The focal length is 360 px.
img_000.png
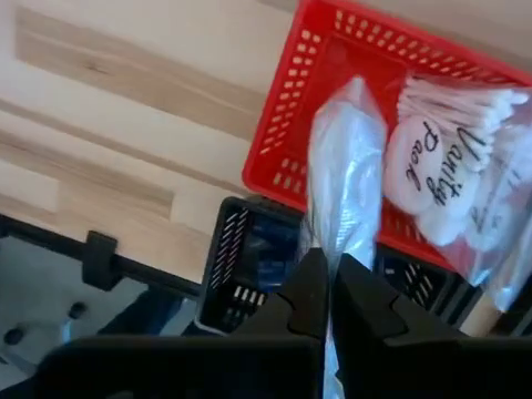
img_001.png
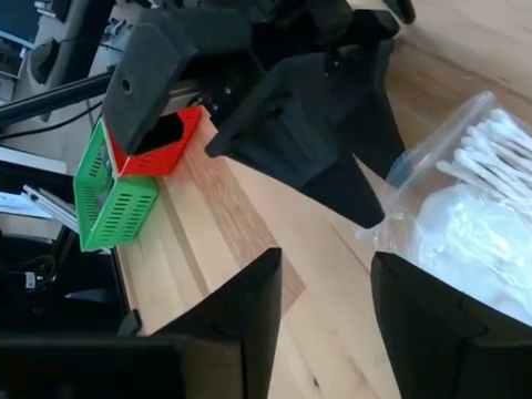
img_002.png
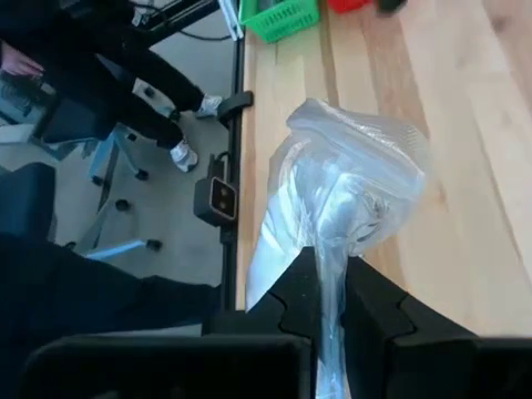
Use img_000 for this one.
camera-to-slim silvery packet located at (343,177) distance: 104mm
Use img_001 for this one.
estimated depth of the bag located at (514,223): 154mm
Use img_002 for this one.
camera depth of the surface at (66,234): 2072mm
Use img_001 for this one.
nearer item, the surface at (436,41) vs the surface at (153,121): The surface at (153,121)
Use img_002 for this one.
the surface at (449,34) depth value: 390mm
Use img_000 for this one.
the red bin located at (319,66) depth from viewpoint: 229mm
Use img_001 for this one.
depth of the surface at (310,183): 159mm
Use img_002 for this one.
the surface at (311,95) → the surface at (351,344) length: 415mm
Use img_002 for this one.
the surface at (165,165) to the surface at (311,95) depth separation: 1429mm
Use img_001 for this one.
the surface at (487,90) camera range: 175mm
